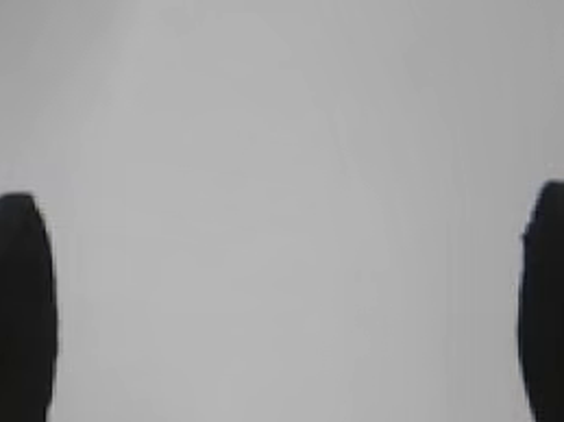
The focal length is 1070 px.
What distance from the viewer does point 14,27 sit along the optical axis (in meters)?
0.422

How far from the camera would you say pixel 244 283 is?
371 millimetres

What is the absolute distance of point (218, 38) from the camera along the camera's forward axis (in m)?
0.420

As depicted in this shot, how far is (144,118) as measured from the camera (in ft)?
1.318

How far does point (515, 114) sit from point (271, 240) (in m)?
0.106

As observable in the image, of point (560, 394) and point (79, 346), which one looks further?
point (79, 346)

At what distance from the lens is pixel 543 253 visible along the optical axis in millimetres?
113

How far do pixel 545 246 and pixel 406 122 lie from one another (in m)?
0.292

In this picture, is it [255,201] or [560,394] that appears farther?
[255,201]

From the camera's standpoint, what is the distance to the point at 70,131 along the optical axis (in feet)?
1.310

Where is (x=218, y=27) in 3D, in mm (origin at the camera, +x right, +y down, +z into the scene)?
(-25, -73, 422)

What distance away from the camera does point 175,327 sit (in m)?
0.363

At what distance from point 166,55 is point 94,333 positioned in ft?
0.376

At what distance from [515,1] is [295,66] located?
0.097 metres

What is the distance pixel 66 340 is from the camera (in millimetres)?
362

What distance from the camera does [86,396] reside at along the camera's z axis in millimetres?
353

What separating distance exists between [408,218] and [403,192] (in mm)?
10

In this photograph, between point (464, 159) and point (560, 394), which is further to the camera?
point (464, 159)

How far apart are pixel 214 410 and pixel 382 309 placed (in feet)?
0.209

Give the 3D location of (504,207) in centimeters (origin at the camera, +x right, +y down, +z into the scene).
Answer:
(7.9, -0.1, 38.4)

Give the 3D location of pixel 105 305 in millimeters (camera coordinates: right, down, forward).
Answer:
(-59, 31, 367)
